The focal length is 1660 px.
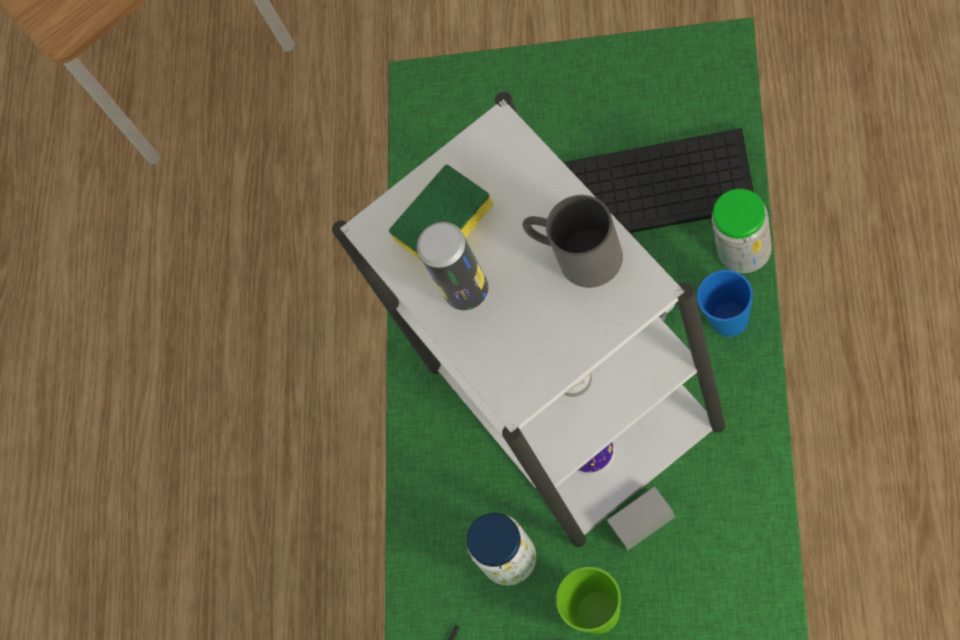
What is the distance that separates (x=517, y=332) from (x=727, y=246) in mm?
524

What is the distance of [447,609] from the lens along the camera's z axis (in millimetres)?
2273

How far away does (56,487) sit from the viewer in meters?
3.336

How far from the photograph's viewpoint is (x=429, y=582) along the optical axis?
2.292 meters

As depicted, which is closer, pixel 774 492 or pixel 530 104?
pixel 774 492

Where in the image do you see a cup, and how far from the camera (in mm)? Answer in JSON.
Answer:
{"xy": [726, 301], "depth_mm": 2343}

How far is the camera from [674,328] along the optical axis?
2353mm

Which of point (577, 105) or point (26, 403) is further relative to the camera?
point (26, 403)

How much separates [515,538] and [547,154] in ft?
1.740

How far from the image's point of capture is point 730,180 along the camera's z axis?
2402mm

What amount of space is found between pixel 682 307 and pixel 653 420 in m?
0.462

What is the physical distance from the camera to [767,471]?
88.59 inches

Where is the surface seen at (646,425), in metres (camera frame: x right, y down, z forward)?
(0.230, 0.146, 2.300)

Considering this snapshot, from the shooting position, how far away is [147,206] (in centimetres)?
353.4

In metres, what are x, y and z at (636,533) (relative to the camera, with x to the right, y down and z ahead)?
(0.209, 0.285, 2.221)

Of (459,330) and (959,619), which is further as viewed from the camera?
(959,619)

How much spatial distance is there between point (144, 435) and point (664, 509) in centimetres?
144.4

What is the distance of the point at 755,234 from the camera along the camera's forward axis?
225.6cm
